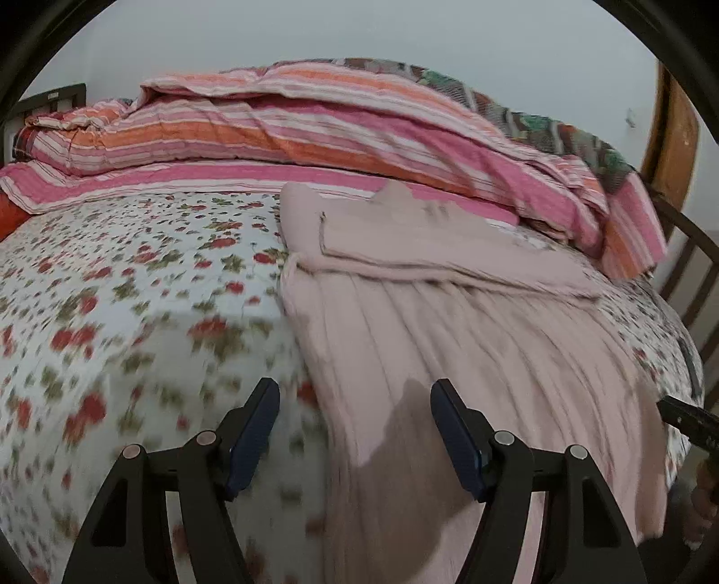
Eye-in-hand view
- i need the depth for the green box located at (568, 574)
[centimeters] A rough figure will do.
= not in frame
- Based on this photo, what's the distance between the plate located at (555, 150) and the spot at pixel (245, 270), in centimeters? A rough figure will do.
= plate not visible
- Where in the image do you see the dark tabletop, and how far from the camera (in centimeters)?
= dark tabletop not found
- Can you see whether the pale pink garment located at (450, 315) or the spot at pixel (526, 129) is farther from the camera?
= spot at pixel (526, 129)
